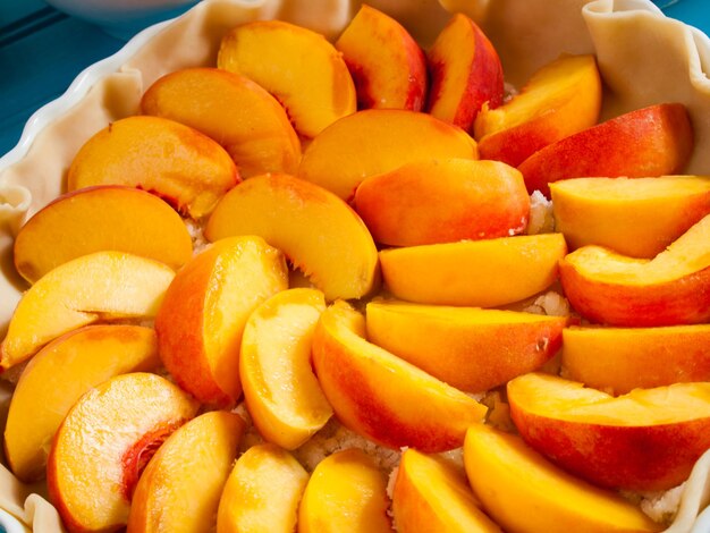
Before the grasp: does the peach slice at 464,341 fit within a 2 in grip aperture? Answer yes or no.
Yes
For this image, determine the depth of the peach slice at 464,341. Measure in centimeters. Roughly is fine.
Close to 43 cm.
